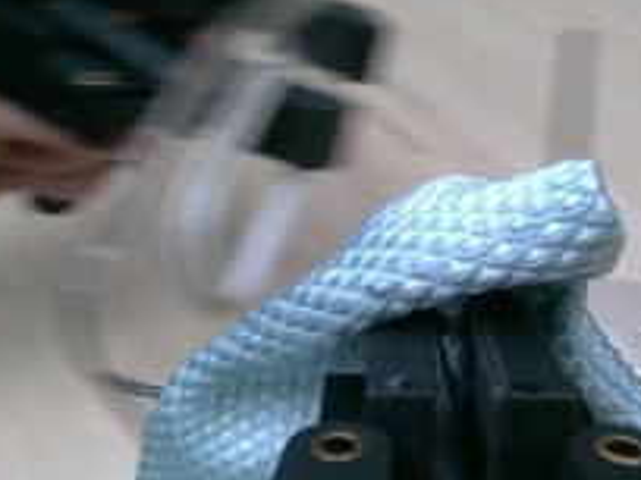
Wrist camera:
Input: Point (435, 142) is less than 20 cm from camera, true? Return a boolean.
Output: false
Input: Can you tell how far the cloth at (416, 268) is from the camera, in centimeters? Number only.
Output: 9
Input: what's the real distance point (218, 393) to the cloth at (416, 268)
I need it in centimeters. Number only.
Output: 4
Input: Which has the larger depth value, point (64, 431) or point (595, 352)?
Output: point (64, 431)
